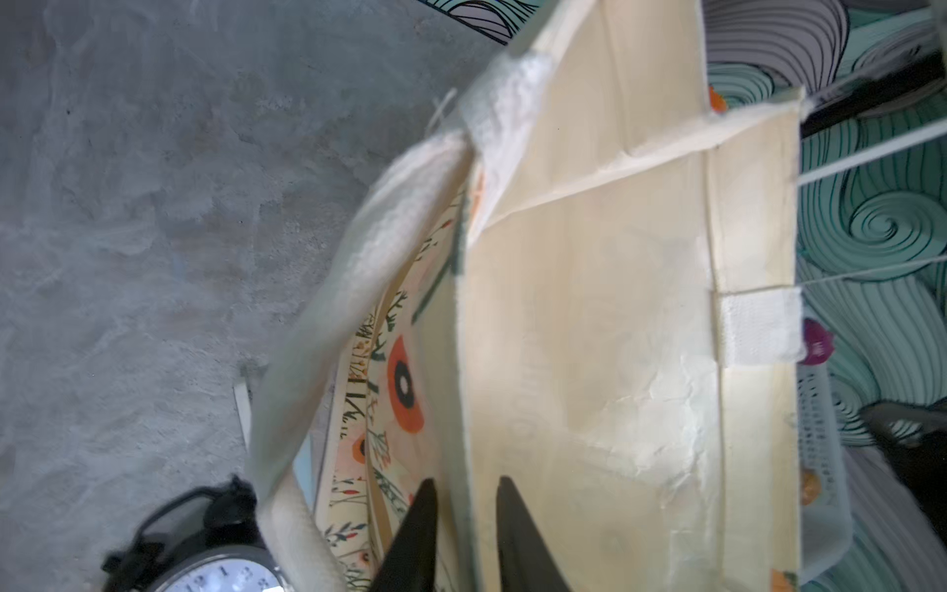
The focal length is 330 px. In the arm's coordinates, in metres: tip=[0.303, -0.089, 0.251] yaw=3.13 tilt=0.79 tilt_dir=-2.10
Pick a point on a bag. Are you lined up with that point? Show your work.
Bag: at (626, 305)
Where the gripper would land, going straight down: (345, 410)
Gap right in the image ≈ 0.147 m
Gap up in the image ≈ 0.072 m
Image right, in the arm's axes = (cos(yaw), sin(yaw)) = (cos(3.13), sin(3.13)) = (-1.000, 0.012)
Image up, in the arm's axes = (-sin(yaw), cos(yaw)) = (-0.012, -1.000)
Move = gap right × image right + gap up × image up = 0.147 × (-1.000, 0.012) + 0.072 × (-0.012, -1.000) = (-0.148, -0.070) m
New position = tip + move = (0.303, -0.089) + (-0.148, -0.070) = (0.155, -0.159) m
Length of the move = √((-0.148)² + (-0.070)²) = 0.164 m
Lined up (within 0.02 m)? 0.164 ≥ 0.02, so no
